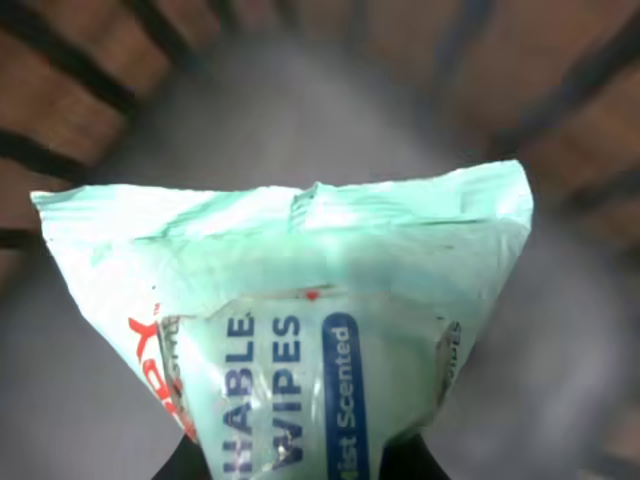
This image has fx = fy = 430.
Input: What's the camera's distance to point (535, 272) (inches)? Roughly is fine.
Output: 7in
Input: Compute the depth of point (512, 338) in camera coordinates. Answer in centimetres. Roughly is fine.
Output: 17cm
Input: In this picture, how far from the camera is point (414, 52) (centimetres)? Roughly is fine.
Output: 15cm
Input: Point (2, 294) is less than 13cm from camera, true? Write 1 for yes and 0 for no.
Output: 0
